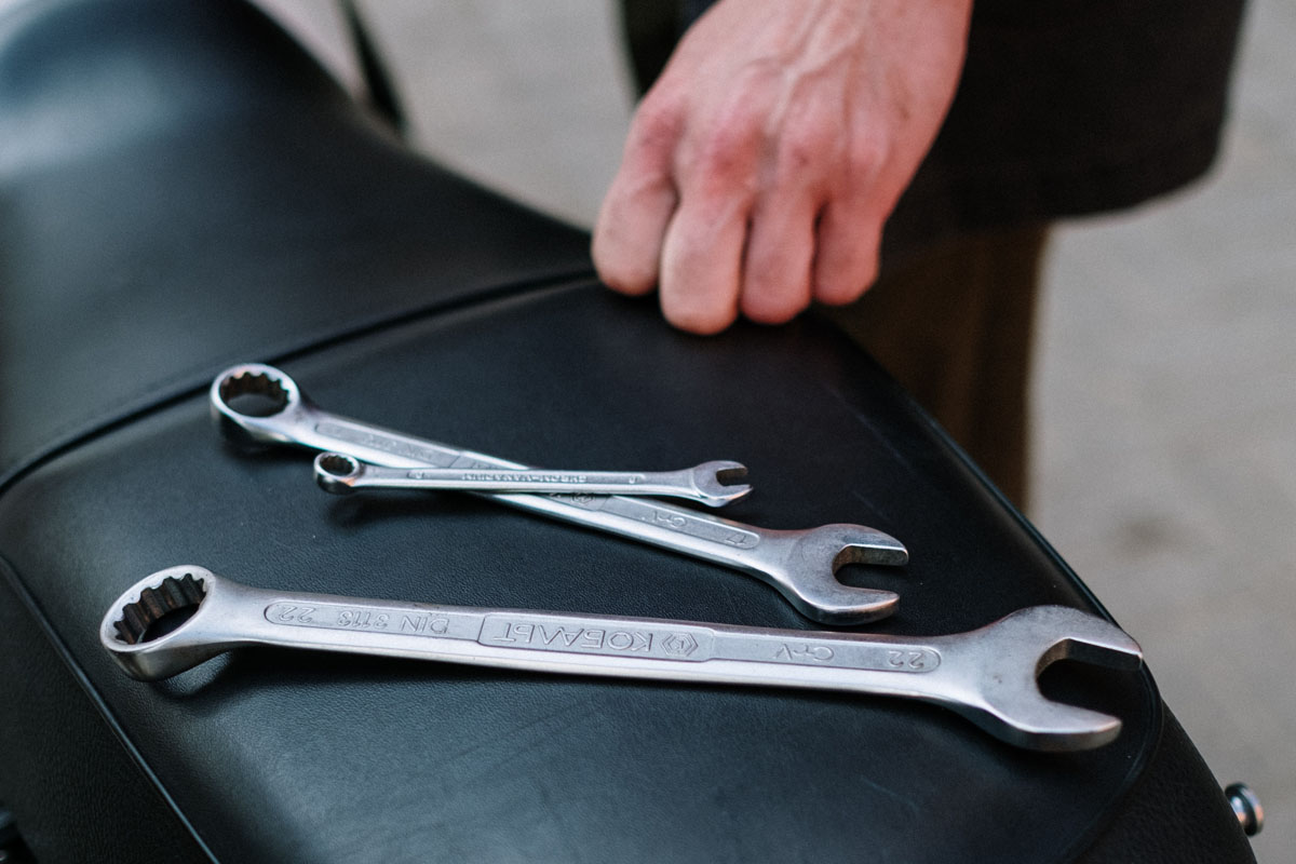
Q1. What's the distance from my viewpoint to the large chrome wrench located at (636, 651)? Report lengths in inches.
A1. ~18.3 in.

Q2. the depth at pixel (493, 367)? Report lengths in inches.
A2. ~22.3 in.

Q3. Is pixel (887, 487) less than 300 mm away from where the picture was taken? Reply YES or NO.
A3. NO.

